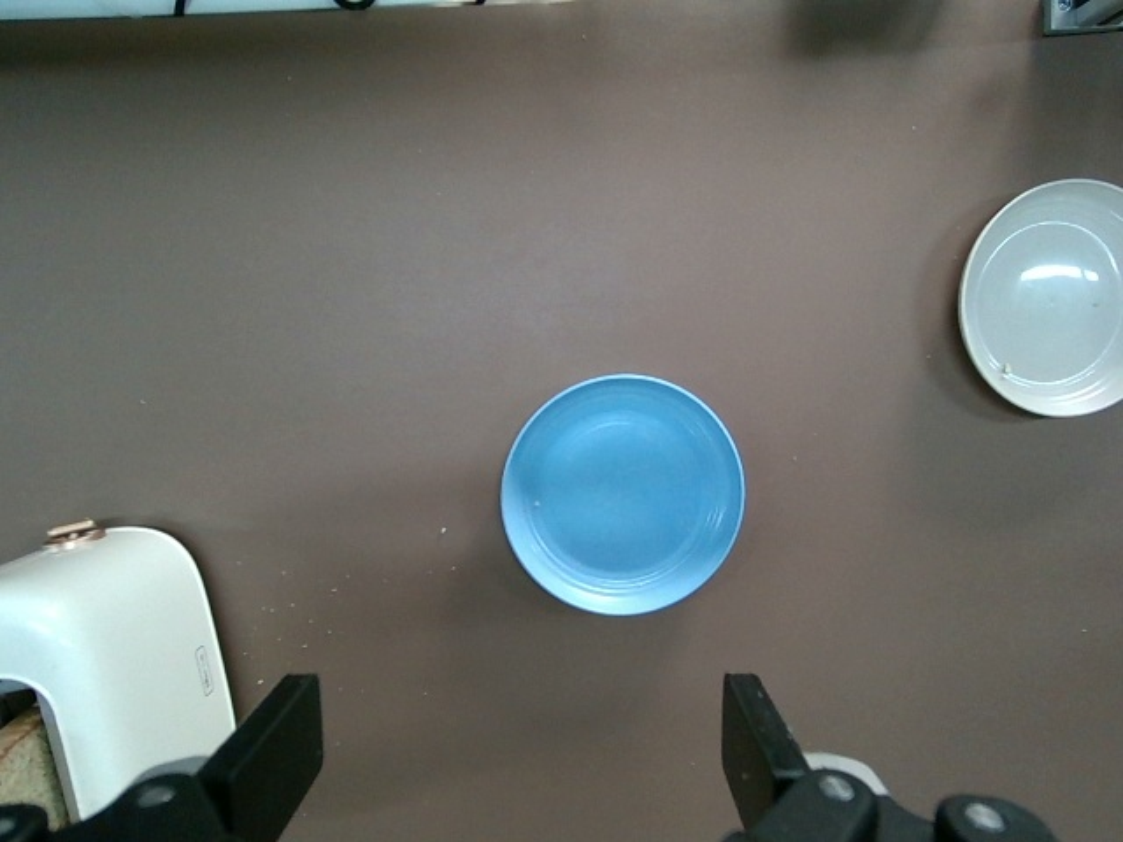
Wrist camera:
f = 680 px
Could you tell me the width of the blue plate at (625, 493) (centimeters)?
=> roughly 19.8 centimeters
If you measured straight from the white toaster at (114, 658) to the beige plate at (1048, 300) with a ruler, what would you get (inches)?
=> roughly 29.8 inches
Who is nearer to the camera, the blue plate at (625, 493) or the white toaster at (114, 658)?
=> the white toaster
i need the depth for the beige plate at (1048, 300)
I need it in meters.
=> roughly 0.581 meters
